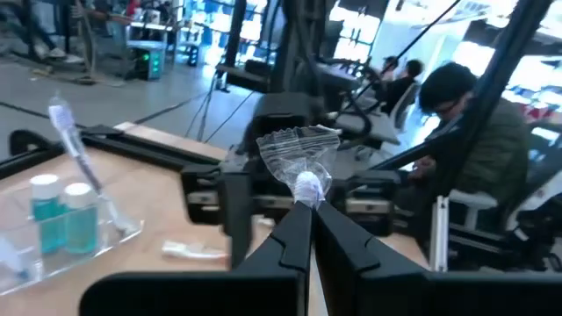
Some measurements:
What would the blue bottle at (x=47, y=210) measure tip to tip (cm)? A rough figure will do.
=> 9 centimetres
